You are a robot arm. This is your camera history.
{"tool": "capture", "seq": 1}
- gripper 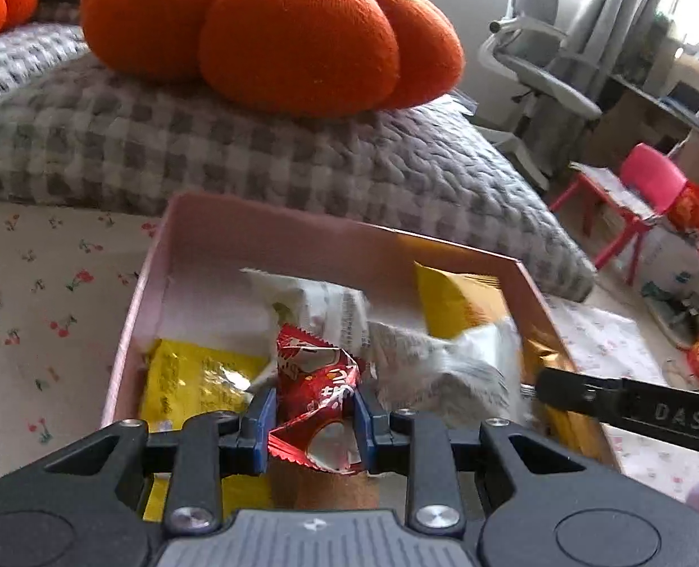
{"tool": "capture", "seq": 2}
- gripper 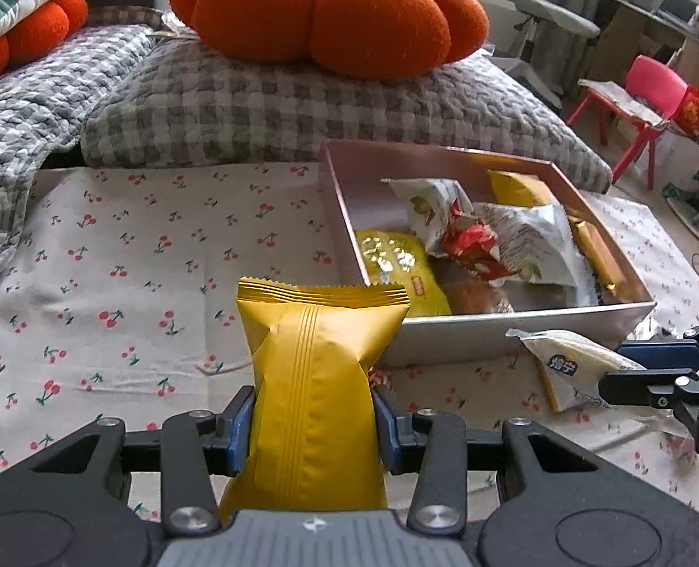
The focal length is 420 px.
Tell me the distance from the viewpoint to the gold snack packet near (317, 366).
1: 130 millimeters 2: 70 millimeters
1
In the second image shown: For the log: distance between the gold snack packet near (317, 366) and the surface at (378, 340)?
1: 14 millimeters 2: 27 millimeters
2
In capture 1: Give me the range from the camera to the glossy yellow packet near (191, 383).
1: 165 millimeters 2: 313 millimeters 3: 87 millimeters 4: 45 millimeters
1
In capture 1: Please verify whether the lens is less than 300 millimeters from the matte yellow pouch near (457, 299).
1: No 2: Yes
2
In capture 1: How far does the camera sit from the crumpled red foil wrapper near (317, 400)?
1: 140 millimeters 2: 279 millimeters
1
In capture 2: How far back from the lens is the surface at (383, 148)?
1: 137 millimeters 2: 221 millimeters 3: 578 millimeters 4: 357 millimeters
4
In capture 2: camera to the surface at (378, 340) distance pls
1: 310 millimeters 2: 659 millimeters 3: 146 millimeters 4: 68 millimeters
3
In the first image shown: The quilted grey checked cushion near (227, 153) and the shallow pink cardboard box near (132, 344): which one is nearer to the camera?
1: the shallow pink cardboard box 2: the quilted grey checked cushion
1
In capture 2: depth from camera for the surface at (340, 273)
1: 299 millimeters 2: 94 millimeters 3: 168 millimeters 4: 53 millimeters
1
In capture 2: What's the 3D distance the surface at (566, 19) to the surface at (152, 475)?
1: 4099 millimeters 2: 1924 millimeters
2
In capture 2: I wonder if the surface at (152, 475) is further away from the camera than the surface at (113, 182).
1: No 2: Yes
1
